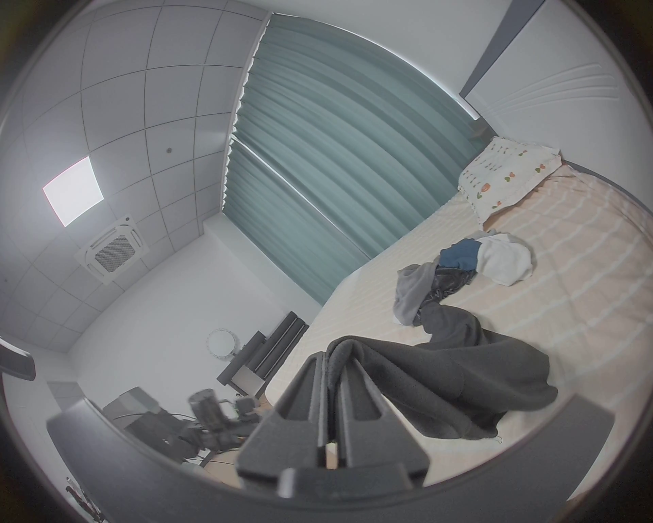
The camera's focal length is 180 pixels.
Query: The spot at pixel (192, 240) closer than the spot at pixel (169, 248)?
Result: no
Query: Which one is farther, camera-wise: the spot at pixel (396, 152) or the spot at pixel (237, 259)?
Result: I think the spot at pixel (237, 259).
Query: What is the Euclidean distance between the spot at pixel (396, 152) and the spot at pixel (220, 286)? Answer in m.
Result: I get 3.32 m.
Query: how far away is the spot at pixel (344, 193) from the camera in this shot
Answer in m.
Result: Close to 1.79 m.
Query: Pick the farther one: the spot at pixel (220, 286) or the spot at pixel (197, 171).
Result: I think the spot at pixel (220, 286).
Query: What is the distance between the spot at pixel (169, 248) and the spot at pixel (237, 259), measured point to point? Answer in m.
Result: Roughly 1.31 m.
